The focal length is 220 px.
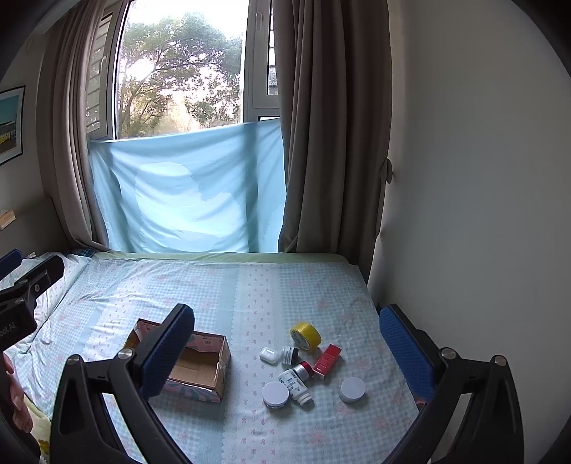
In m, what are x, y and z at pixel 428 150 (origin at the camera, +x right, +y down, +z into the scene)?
(0.508, -0.334, 0.611)

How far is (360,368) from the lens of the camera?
56.1cm

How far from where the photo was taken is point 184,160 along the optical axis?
41.11 inches

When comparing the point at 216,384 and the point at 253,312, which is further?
the point at 253,312

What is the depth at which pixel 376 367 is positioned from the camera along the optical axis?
1.823ft

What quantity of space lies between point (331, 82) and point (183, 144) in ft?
2.63

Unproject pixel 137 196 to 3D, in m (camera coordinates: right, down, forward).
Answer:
(-0.927, -0.300, 1.117)

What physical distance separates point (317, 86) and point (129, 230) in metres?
1.42

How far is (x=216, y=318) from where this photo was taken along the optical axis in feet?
2.40

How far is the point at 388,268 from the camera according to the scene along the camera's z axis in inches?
37.28

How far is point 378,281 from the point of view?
41.16 inches

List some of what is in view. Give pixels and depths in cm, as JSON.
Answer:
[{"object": "blue cloth", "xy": [185, 200], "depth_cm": 116.4}, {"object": "red rectangular carton", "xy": [327, 360], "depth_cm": 56.1}, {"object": "cardboard box", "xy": [210, 367], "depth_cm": 56.2}, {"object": "yellow tape roll", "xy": [306, 335], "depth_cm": 59.2}, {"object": "white-lidded tin", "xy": [274, 394], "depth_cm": 46.5}, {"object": "earbud case", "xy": [269, 355], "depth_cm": 60.4}]

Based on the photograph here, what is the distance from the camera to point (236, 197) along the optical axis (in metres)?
1.18

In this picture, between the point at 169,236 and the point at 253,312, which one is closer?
the point at 253,312

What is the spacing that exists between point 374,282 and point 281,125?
0.90 metres

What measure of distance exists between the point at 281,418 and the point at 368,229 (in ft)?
2.91

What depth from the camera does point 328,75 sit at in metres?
0.69

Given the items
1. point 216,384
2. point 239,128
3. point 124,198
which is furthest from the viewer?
point 124,198
